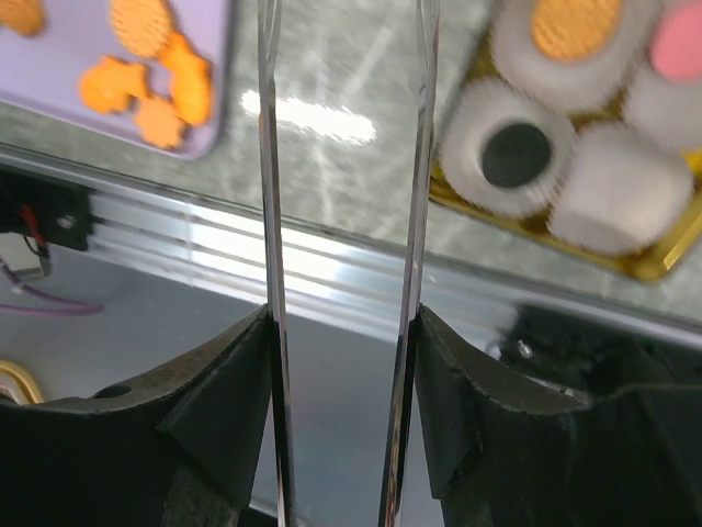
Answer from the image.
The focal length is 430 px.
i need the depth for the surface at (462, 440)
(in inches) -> 2.9 in.
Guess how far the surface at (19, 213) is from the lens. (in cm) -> It's about 41.7 cm away.
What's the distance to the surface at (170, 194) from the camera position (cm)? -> I'd say 39.0 cm.
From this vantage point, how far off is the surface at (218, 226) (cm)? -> Roughly 39.3 cm from the viewpoint.
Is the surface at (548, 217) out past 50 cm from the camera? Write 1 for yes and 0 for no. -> 0
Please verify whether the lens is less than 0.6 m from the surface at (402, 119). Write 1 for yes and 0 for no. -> 1
